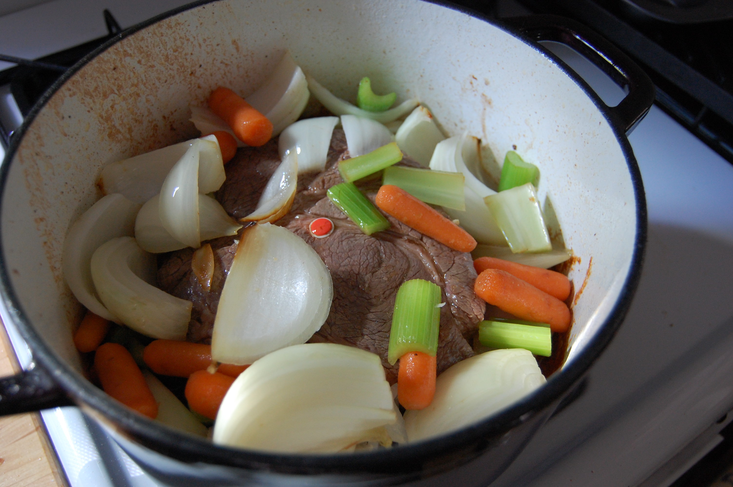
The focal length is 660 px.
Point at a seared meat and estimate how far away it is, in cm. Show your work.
Position in the image: (345, 262)
Edge pixels: (171, 253), (481, 310)
Size in pixels = √((481 - 171)² + (310 - 253)²) = 315 px
Physical size ≈ 16.4 cm
Depth = focal length · physical size / size in pixels = 660 · 16.4 / 315 = 34.4 cm
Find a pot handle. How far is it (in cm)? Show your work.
Position in the image: (598, 59)
Edge pixels: (512, 17), (651, 105)
Size in pixels = √((651 - 512)² + (105 - 17)²) = 165 px
Physical size ≈ 8.4 cm
Depth = focal length · physical size / size in pixels = 660 · 8.4 / 165 = 33.6 cm
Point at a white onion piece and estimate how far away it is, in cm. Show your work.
Position in the image: (305, 400)
Edge pixels: (217, 415), (387, 387)
Size in pixels = √((387 - 217)² + (415 - 387)²) = 172 px
Physical size ≈ 6.9 cm
Depth = focal length · physical size / size in pixels = 660 · 6.9 / 172 = 26.5 cm
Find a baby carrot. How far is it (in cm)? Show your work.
Position in the image: (183, 359)
Edge pixels: (143, 353), (248, 366)
Size in pixels = √((248 - 143)² + (366 - 353)²) = 106 px
Physical size ≈ 5.0 cm
Depth = focal length · physical size / size in pixels = 660 · 5.0 / 106 = 31.1 cm
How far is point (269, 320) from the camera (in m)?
0.299
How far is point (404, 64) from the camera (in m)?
0.415
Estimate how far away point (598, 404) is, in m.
0.327
